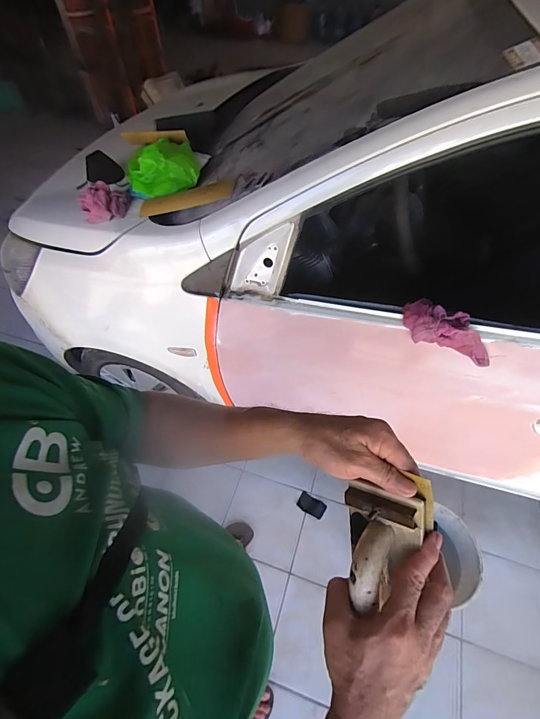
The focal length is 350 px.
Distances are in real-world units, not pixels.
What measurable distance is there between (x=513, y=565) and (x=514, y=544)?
74 millimetres

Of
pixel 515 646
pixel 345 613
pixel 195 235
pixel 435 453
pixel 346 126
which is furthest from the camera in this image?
pixel 515 646

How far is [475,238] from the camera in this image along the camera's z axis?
1.412 m

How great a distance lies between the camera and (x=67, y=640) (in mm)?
193

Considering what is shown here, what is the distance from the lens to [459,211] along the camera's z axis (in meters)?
1.354

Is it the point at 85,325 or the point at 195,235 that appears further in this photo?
the point at 85,325

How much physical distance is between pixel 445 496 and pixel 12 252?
1810 millimetres

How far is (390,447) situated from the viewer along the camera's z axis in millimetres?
355

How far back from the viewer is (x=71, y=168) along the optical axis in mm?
1415

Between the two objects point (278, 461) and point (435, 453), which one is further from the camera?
point (278, 461)

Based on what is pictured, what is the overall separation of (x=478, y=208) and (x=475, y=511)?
3.927ft

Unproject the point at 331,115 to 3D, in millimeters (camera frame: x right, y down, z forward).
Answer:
(137, -545, 782)

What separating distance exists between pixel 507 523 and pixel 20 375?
1736mm

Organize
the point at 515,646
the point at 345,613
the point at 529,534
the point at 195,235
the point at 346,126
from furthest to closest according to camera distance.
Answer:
the point at 529,534 → the point at 515,646 → the point at 195,235 → the point at 346,126 → the point at 345,613

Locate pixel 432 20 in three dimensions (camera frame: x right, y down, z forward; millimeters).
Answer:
(425, -888, 913)

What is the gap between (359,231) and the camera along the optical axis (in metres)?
1.012

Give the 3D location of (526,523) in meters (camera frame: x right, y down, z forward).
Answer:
(1.009, 0.646, 1.405)

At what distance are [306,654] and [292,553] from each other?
306 millimetres

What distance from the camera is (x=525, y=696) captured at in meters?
1.139

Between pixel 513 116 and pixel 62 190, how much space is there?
4.475 ft

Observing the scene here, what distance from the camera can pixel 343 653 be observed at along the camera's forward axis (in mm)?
319

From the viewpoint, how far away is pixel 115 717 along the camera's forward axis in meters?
0.188

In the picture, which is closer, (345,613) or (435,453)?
(345,613)
